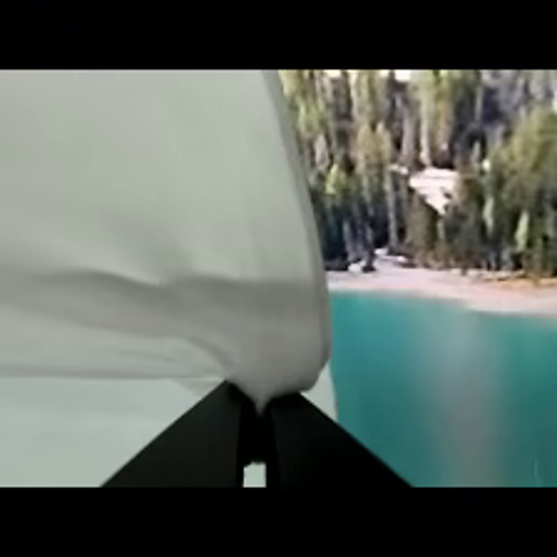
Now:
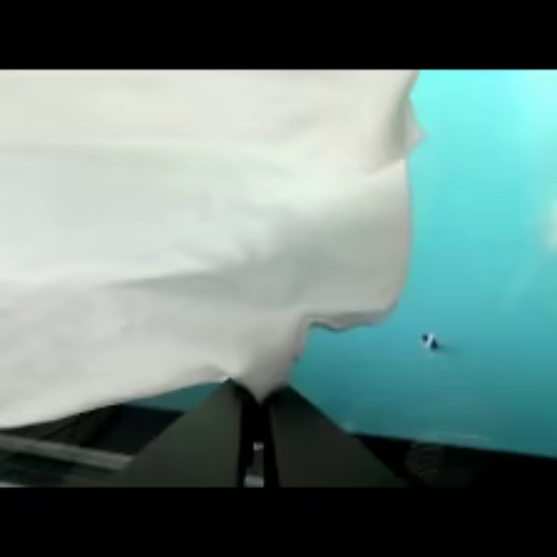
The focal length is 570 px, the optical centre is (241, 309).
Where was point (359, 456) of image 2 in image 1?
on the gripper
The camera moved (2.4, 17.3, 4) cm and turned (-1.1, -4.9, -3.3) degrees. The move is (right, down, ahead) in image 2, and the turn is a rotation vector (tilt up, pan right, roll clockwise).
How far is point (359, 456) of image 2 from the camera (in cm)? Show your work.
Match in image 1: it moves with the camera, so can't triangulate
Estimated depth: about 13.8 cm
